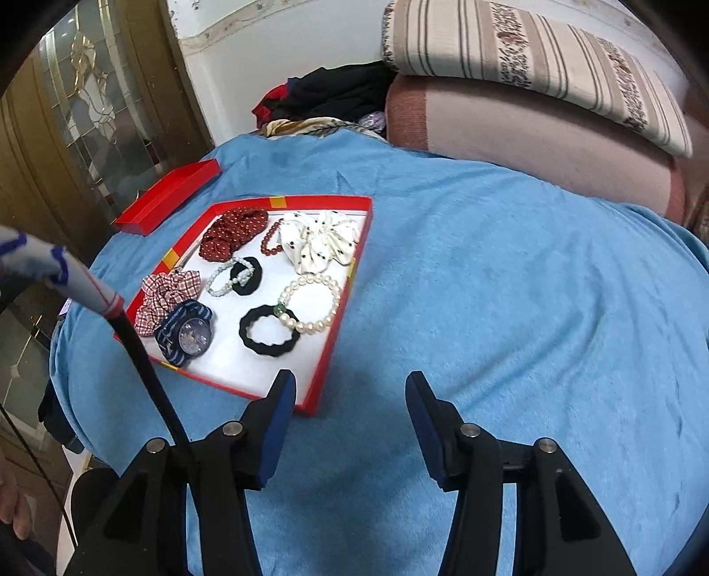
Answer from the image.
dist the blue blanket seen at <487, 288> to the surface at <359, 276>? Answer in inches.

5.2 inches

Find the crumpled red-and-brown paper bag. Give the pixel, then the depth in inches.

I don't see any crumpled red-and-brown paper bag in this image.

